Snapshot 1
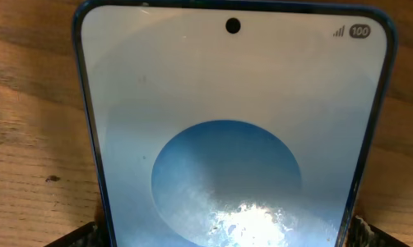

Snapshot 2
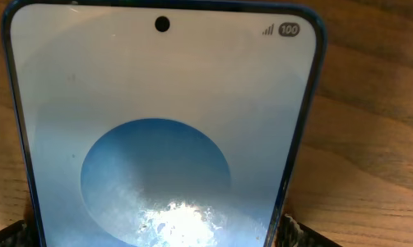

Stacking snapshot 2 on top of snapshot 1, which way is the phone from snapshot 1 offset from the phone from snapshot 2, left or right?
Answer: right
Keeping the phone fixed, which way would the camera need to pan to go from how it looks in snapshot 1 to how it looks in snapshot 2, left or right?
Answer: right
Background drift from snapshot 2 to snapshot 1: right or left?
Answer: right
